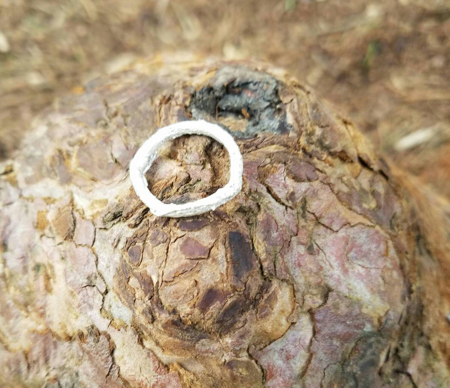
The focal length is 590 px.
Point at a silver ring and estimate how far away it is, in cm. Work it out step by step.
Position in the image: (152, 153)
Edge pixels: (131, 179), (241, 158)
Size in pixels = sqrt((241 - 131)^2 + (179 - 158)^2) = 112 px
Real size: about 2.1 cm
Depth = focal length * real size / size in pixels = 590 * 2.1 / 112 = 11.1 cm
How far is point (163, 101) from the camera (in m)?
0.129
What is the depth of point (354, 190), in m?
0.125
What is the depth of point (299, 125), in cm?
12.5
